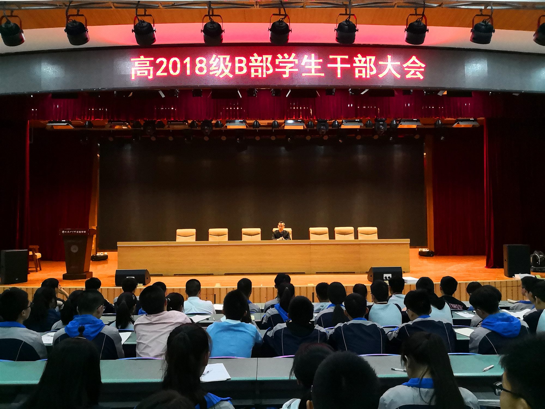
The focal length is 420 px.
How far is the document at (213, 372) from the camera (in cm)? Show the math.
Opposite edges: (199, 378), (230, 375)
Actual size ≈ 17.3 cm
Apparent size = √((230 - 199)² + (378 - 375)²) = 31 px
Depth = focal length × actual size / apparent size = 420 × 17.3 / 31 = 234.4 cm
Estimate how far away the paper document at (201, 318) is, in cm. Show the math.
Opposite edges: (192, 320), (210, 314)
Actual size ≈ 19.0 cm
Apparent size = √((210 - 192)² + (320 - 314)²) = 19 px
Depth = focal length × actual size / apparent size = 420 × 19.0 / 19 = 420.0 cm
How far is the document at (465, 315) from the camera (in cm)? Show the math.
Opposite edges: (454, 312), (473, 316)
Actual size ≈ 20.8 cm
Apparent size = √((473 - 454)² + (316 - 312)²) = 19 px
Depth = focal length × actual size / apparent size = 420 × 20.8 / 19 = 459.8 cm
